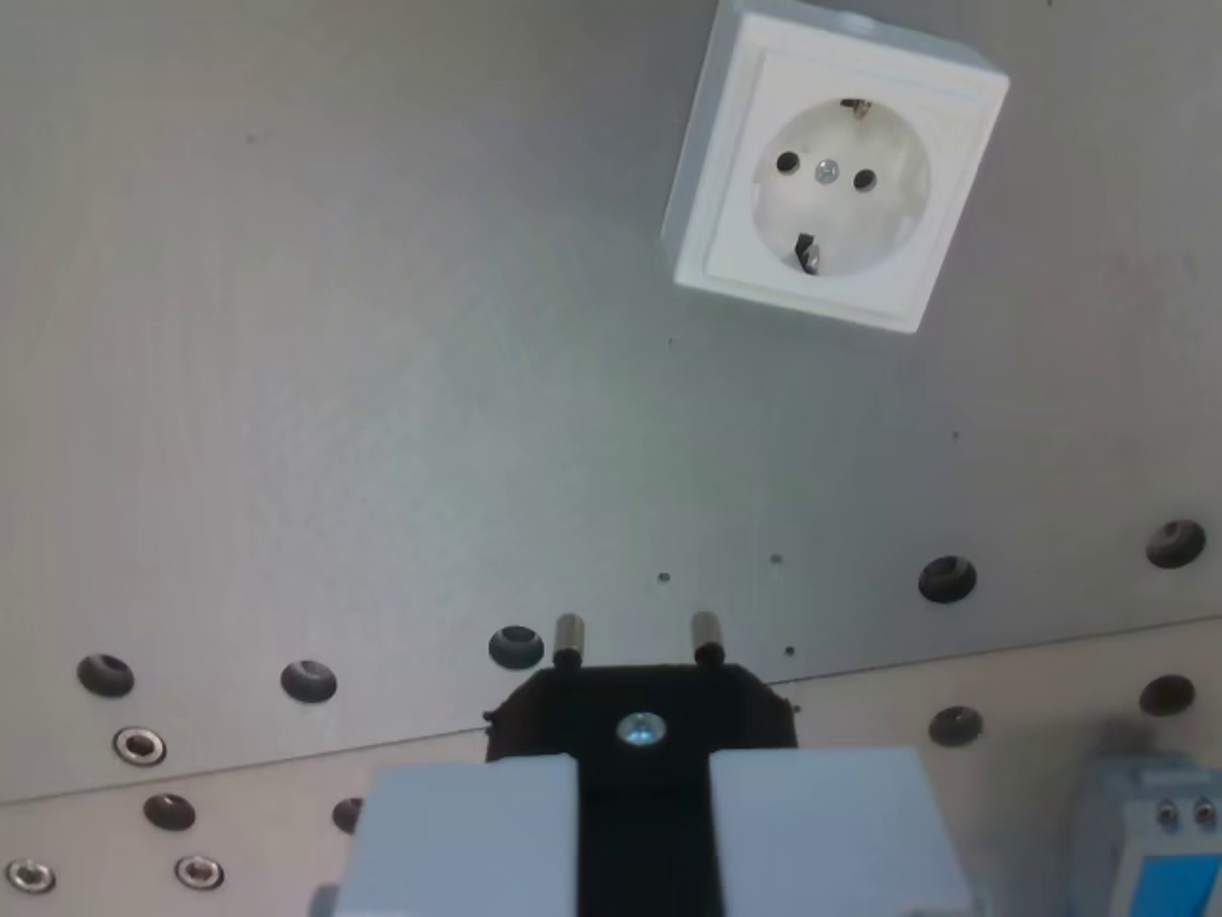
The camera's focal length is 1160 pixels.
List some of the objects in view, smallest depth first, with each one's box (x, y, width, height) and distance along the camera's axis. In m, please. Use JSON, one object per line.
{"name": "white power socket", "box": [663, 0, 345, 332], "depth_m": 0.274}
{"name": "metal screw", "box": [1157, 800, 21, 31], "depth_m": 0.370}
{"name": "metal screw", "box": [113, 726, 53, 40], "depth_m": 0.403}
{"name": "metal screw", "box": [174, 854, 49, 36], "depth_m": 0.431}
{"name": "metal screw", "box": [6, 860, 49, 34], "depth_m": 0.433}

